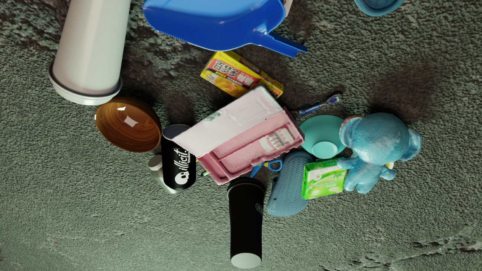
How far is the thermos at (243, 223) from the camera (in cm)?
86.9
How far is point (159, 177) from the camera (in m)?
0.875
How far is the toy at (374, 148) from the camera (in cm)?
71.3
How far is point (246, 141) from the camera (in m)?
0.708
